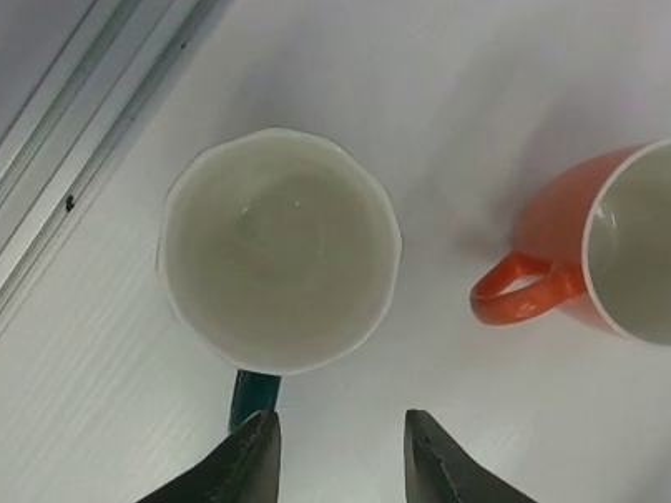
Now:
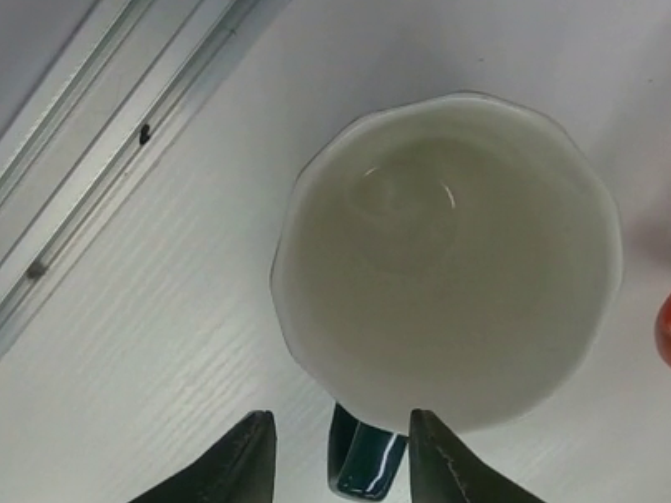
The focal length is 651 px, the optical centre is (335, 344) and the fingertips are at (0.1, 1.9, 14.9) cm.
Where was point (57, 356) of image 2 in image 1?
[7, 391]
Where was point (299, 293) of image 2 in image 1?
[189, 289]
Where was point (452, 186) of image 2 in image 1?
[303, 209]
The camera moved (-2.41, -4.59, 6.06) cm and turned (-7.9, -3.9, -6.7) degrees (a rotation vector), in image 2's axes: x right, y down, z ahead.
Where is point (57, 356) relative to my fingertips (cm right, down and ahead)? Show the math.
Same point in image 1: (7, 391)
Lens distortion: small
With the camera's turn undone = (7, 391) rotated by (7.9, 3.9, 6.7) degrees = (62, 266)
Shift in y = 266 − 356 = -90 px
Pixels from centre = 266 − 344 = -78 px
Depth = (focal length × move down − pixels from centre × move ahead) ÷ shift = (651 × (-4.59) − (-78) × 6.06) ÷ (-90) = (-2988.09 − (-472.68)) ÷ (-90) = -2515.41 ÷ (-90) = 27.9 cm
Right of the camera = (x − centre x) × depth ÷ focal length = (57 − 335) × 27.9 ÷ 651 = -11.9 cm
Down from the camera = (y − centre y) × depth ÷ focal length = (356 − 344) × 27.9 ÷ 651 = 0.5 cm
Offset = (right, down, depth) − fingertips = (-11.9, 0.5, 27.9) − (0.1, 1.9, 14.9) = (-12.0, -1.4, 13.0) cm
Between the fingers? no
